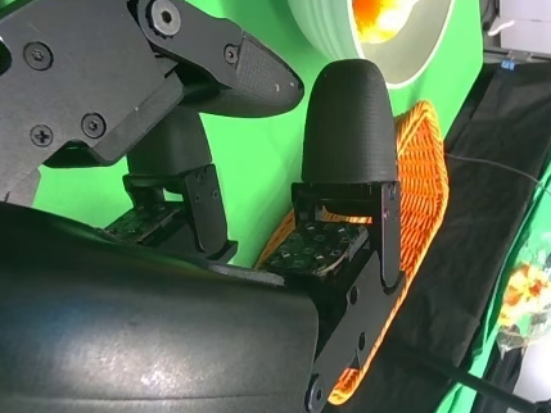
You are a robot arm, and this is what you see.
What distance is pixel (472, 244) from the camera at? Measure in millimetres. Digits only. 1012
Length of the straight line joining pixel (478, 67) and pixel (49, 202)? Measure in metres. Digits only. 0.727
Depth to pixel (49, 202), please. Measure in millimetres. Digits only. 297
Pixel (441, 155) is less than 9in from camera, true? No
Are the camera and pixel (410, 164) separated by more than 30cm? Yes
